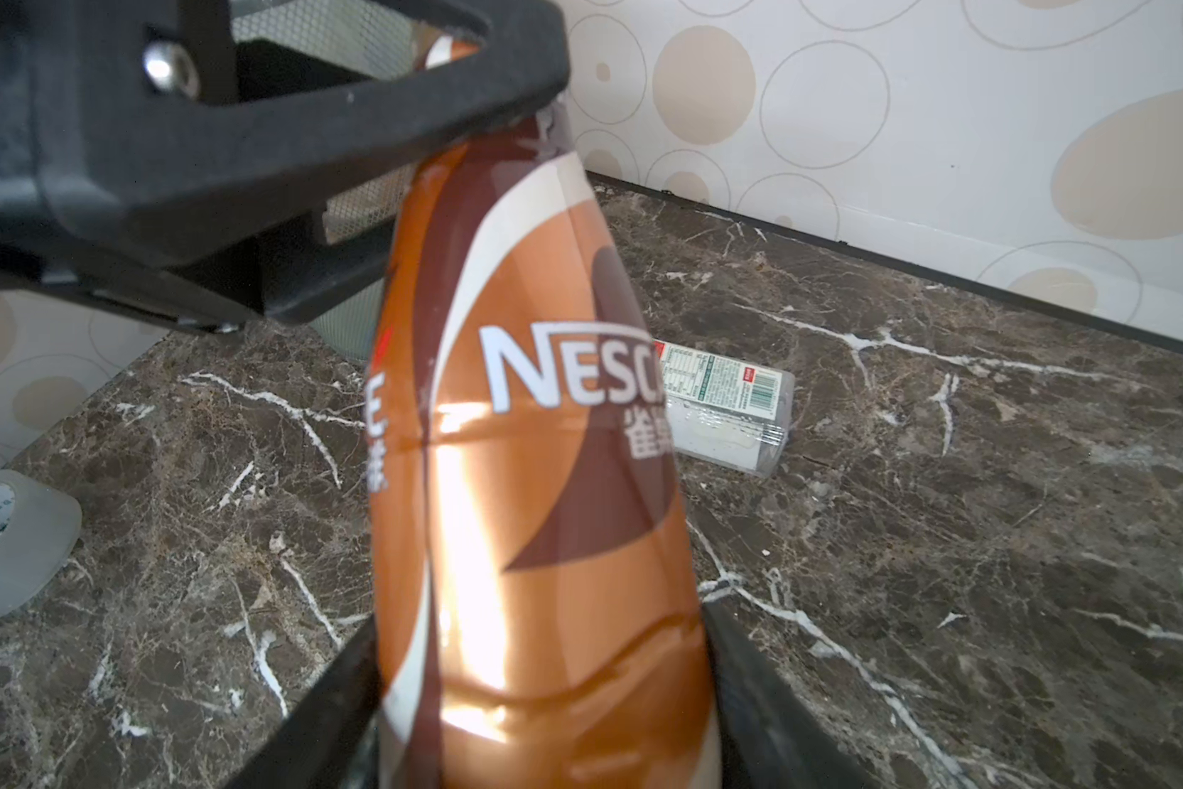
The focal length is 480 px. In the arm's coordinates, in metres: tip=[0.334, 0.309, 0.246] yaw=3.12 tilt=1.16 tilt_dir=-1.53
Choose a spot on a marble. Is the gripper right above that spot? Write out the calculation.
Marble: at (973, 562)
Going straight down, the gripper lands at: (549, 631)
Gap right in the picture ~ 0.232 m
Gap up in the picture ~ 0.079 m
Picture right, in the arm's axes = (cos(yaw), sin(yaw)) = (cos(3.12), sin(3.12)) = (-1.000, 0.022)
Picture up, in the arm's axes = (-sin(yaw), cos(yaw)) = (-0.022, -1.000)
Move = gap right * picture right + gap up * picture up = 0.232 * (-1.000, 0.022) + 0.079 * (-0.022, -1.000) = (-0.234, -0.074) m
Goal = tip + move = (0.334, 0.309) + (-0.234, -0.074) = (0.100, 0.235) m
Length of the move = sqrt((-0.234)**2 + (-0.074)**2) = 0.245 m
Lined up (within 0.02 m)? 0.245 >= 0.02, so no
